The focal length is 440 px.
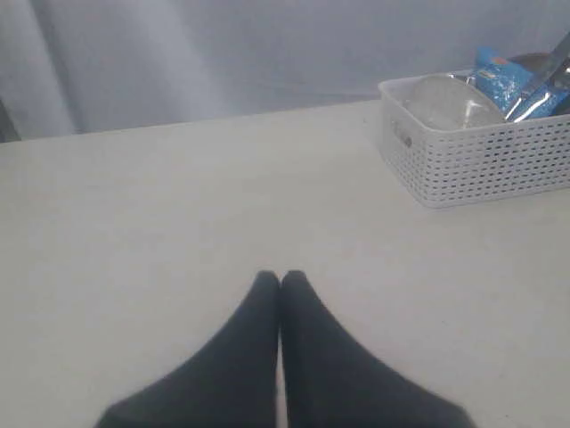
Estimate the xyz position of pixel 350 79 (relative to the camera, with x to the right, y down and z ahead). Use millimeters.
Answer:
(113, -193, 740)

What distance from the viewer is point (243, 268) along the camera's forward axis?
1.389ft

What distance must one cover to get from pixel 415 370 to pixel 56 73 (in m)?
0.625

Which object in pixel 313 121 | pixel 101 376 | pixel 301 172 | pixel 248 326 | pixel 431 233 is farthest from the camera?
pixel 313 121

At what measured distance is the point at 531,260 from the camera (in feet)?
1.344

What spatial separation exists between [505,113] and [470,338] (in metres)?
0.251

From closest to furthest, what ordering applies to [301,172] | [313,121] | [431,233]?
[431,233], [301,172], [313,121]

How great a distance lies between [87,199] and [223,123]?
24.9 centimetres

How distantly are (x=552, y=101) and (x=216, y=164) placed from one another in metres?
0.396

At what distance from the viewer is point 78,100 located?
2.242 feet

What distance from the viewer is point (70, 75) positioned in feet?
2.165

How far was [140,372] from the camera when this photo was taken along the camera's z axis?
0.336 meters

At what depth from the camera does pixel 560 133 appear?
438mm

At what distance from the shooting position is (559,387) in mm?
306

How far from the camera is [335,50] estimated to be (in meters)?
0.707

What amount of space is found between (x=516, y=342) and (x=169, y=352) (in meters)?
0.268

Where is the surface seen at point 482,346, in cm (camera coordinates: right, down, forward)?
(15.2, 11.6, 33.7)

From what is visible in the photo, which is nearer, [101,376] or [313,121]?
[101,376]

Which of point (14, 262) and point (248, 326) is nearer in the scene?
point (248, 326)

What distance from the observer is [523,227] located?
450 millimetres

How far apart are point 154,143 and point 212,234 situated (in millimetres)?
256

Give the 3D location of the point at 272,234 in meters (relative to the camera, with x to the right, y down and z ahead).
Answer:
(-0.012, 0.043, 0.463)

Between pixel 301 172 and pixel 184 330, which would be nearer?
pixel 184 330
